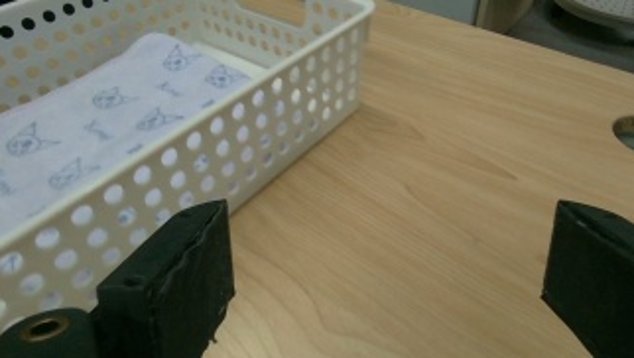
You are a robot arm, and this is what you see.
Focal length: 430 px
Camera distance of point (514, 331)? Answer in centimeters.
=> 20cm.
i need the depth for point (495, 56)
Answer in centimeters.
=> 39cm.
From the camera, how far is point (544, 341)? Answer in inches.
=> 8in.
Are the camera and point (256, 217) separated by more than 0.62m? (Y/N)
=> N.
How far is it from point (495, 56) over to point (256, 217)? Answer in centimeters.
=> 27cm.
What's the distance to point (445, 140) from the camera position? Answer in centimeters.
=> 31cm.
